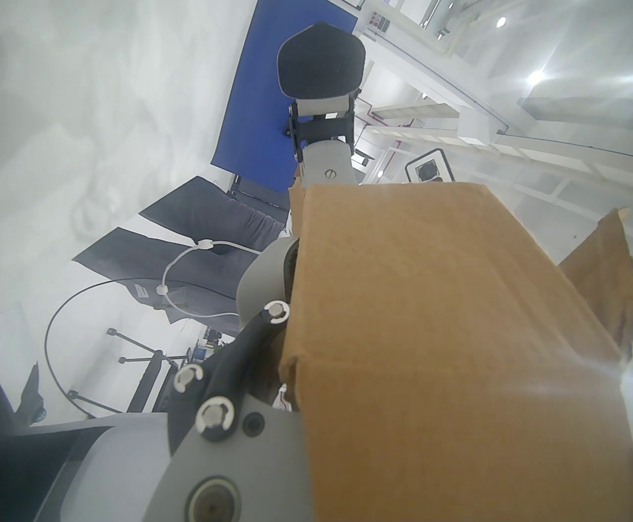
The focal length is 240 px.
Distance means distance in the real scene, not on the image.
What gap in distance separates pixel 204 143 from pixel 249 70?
18.1cm

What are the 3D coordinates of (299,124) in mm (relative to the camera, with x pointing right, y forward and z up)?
(-6, 178, 104)

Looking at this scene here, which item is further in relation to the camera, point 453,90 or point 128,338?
point 453,90

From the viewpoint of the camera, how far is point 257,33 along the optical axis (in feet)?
1.370

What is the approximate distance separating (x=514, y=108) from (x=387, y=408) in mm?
7019

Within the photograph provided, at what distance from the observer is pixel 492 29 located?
4264mm

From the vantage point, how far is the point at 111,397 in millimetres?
2021

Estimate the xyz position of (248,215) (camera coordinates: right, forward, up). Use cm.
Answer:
(-20.6, 82.2, 15.8)

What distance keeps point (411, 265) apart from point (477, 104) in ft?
22.772

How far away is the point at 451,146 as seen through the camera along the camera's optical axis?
6.106m

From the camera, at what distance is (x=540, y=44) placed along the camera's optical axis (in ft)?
11.893

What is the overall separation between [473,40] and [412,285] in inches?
297.96

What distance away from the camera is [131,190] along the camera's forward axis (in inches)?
9.63

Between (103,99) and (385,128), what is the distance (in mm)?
7954

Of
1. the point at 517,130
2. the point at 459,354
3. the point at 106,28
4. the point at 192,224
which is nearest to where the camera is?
the point at 459,354

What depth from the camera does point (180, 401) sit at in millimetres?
65

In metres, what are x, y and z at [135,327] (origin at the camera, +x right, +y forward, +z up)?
(-1.636, 2.182, -0.634)

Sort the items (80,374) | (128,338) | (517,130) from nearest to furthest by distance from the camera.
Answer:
1. (80,374)
2. (128,338)
3. (517,130)

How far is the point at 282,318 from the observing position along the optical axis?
0.081 meters

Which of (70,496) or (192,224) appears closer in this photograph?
(70,496)

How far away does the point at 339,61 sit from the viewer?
151 mm

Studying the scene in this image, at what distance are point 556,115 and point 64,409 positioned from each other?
7710mm

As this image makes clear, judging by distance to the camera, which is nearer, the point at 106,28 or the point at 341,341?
the point at 341,341
